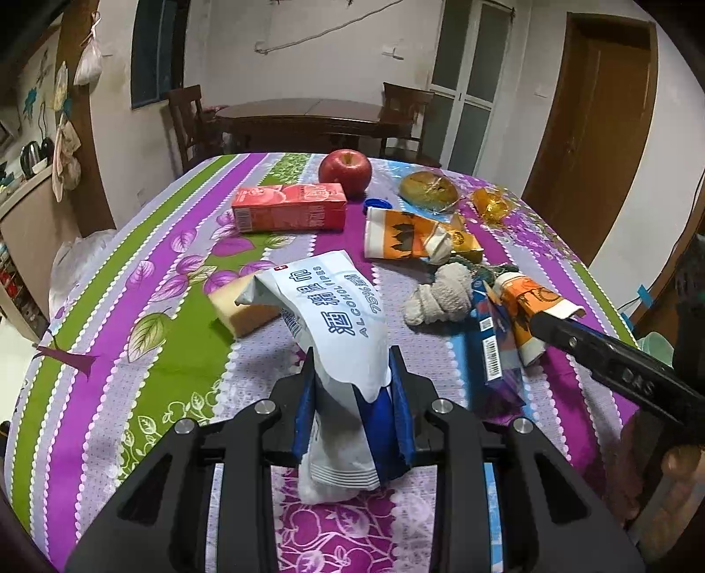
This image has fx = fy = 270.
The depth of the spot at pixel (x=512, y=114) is 70 inches.
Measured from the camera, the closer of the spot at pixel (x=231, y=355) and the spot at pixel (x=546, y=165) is the spot at pixel (x=231, y=355).
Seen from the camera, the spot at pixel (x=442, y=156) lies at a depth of 88 inches.
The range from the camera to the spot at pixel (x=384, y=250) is 10 inches.
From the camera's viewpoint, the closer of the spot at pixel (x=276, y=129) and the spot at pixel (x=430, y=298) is the spot at pixel (x=430, y=298).
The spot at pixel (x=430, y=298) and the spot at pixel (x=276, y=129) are 44 inches apart.
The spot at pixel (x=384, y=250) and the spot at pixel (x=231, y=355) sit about 7 inches from each other.
